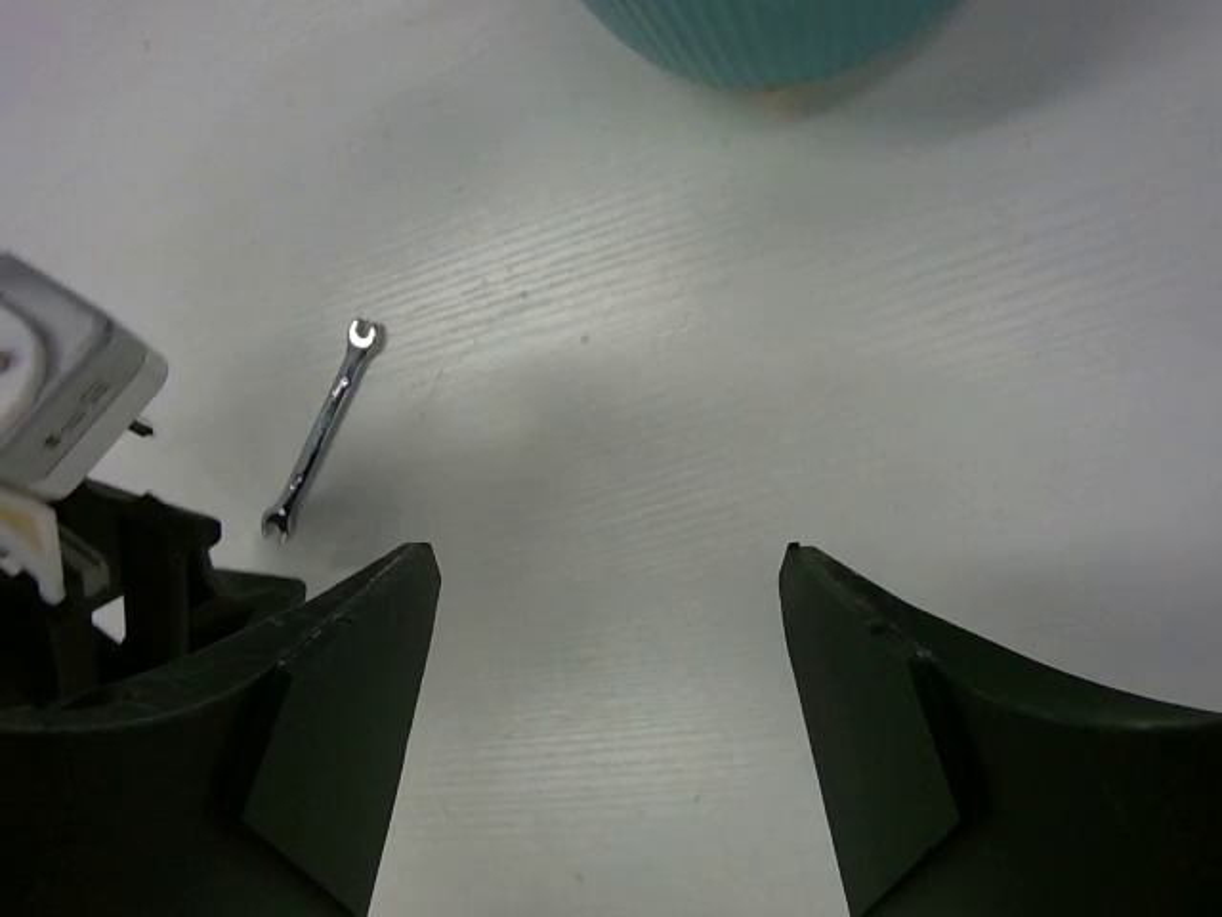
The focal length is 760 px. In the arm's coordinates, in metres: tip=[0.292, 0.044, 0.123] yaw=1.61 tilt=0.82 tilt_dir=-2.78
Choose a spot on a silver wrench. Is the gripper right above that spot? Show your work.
Silver wrench: pixel (367, 335)
Spot straight below the gripper: (720, 486)
Gap right in the image ~ -0.144 m
Gap up in the image ~ 0.056 m
Image right, in the arm's axes = (cos(yaw), sin(yaw)) = (cos(1.61), sin(1.61)) = (-0.039, 0.999)
Image up, in the arm's axes = (-sin(yaw), cos(yaw)) = (-0.999, -0.039)
Move = gap right * image right + gap up * image up = -0.144 * (-0.039, 0.999) + 0.056 * (-0.999, -0.039) = (-0.050, -0.146) m
New position = tip + move = (0.292, 0.044) + (-0.050, -0.146) = (0.242, -0.102) m
Distance to move = sqrt((-0.050)**2 + (-0.146)**2) = 0.154 m
Lined up (within 0.02 m)? 0.154 >= 0.02, so no
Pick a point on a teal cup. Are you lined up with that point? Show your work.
Teal cup: pixel (718, 42)
Spot straight below the gripper: (720, 486)
Gap right in the image ~ 0.010 m
Gap up in the image ~ 0.123 m
Image right, in the arm's axes = (cos(yaw), sin(yaw)) = (cos(1.61), sin(1.61)) = (-0.039, 0.999)
Image up, in the arm's axes = (-sin(yaw), cos(yaw)) = (-0.999, -0.039)
Move = gap right * image right + gap up * image up = 0.010 * (-0.039, 0.999) + 0.123 * (-0.999, -0.039) = (-0.123, 0.005) m
New position = tip + move = (0.292, 0.044) + (-0.123, 0.005) = (0.169, 0.049) m
Distance to move = sqrt((-0.123)**2 + 0.005**2) = 0.123 m
Lined up (within 0.02 m)? 0.123 >= 0.02, so no
